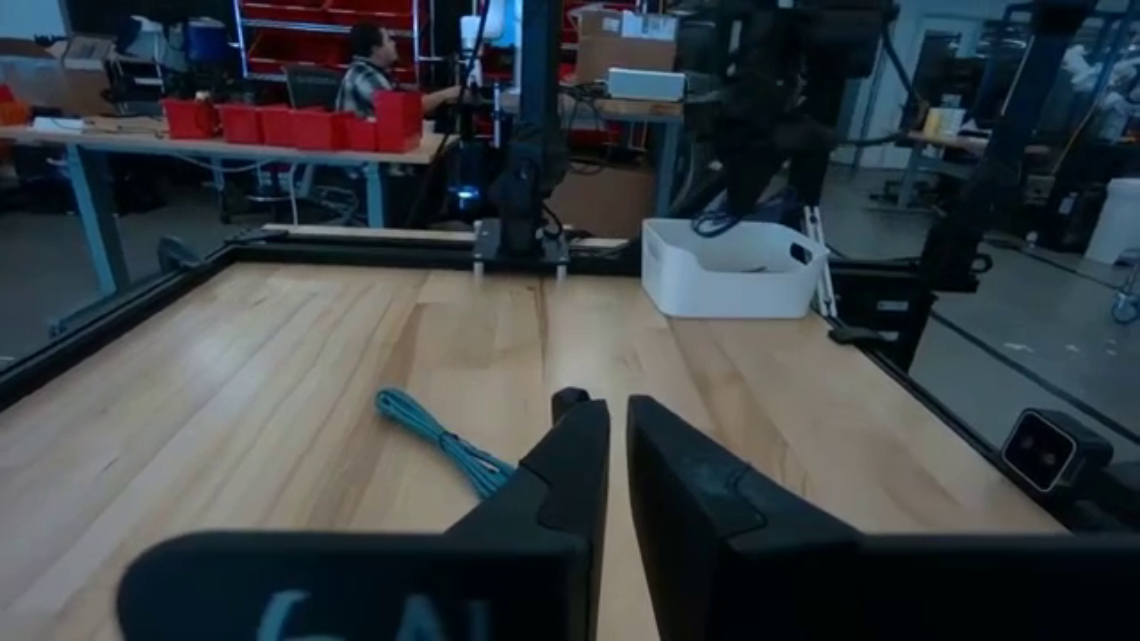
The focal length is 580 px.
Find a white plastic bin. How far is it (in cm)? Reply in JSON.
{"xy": [725, 276], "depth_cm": 63.3}
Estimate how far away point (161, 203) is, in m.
3.742
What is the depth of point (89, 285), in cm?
265.6
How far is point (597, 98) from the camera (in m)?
2.286
